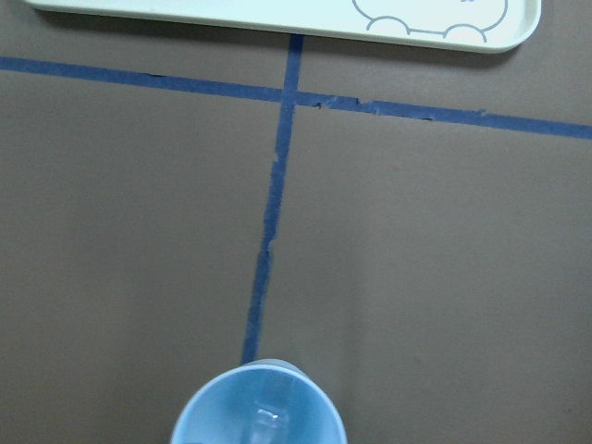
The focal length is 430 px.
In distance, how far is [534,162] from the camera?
0.953ft

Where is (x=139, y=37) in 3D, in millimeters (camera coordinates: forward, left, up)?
(304, 112, 130)

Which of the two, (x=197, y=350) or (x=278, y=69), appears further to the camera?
(x=278, y=69)

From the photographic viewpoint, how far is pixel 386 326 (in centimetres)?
27.4

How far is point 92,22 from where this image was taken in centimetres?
30.6

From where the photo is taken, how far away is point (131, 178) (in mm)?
289

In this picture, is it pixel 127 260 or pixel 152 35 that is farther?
pixel 152 35

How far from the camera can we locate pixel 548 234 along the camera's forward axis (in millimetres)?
283

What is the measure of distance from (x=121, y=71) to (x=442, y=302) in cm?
26.9

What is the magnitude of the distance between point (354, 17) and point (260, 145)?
11.5cm

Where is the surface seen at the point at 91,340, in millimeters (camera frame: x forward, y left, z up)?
(272, 131, -77)

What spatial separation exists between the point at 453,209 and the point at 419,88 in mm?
88

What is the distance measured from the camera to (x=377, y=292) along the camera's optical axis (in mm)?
277

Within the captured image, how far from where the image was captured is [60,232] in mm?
283

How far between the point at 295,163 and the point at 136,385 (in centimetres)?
17.5

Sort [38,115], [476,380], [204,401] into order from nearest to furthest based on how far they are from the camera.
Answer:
[204,401] < [476,380] < [38,115]

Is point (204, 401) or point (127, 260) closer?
point (204, 401)

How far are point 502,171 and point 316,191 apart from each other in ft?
0.416

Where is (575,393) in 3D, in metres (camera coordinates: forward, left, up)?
(0.268, -0.176, -0.109)

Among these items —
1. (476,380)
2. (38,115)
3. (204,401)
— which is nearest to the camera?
(204,401)

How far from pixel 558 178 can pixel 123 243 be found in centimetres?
29.4

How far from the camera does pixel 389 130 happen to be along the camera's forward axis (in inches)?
11.56

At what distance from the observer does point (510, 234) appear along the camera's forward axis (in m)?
0.283
